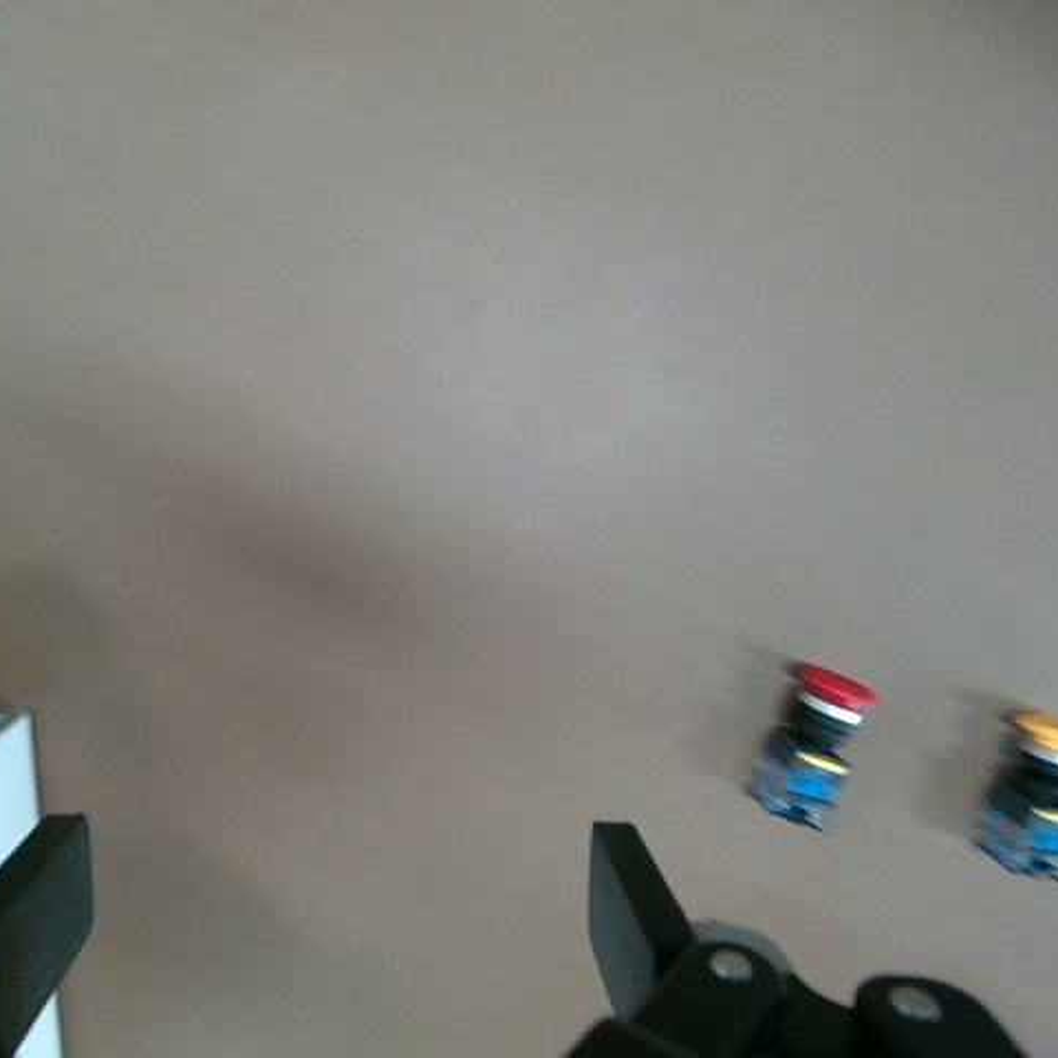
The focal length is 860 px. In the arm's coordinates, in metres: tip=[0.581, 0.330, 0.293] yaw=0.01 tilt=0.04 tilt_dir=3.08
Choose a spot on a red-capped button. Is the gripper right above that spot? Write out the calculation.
Red-capped button: at (827, 684)
Going straight down, the gripper lands at: (398, 581)
Gap right in the picture: about 0.221 m
Gap up in the picture: about -0.052 m
Picture right, in the arm's axes = (cos(yaw), sin(yaw)) = (cos(0.01), sin(0.01)) = (1.000, 0.010)
Picture up, in the arm's axes = (-sin(yaw), cos(yaw)) = (-0.010, 1.000)
Move = gap right * picture right + gap up * picture up = 0.221 * (1.000, 0.010) + (-0.052) * (-0.010, 1.000) = (0.222, -0.050) m
Target = tip + move = (0.581, 0.330) + (0.222, -0.050) = (0.803, 0.280) m
Distance to move = sqrt(0.222^2 + (-0.050)^2) = 0.228 m
Lined up (within 0.02 m)? 0.228 >= 0.02, so no
